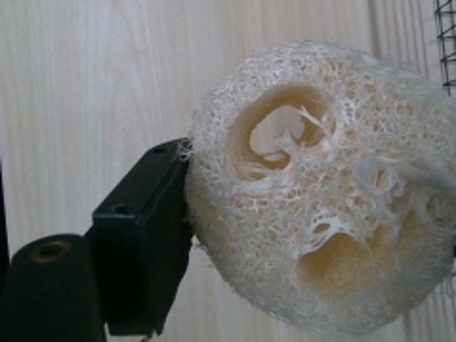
- the loofah width (cm): 5
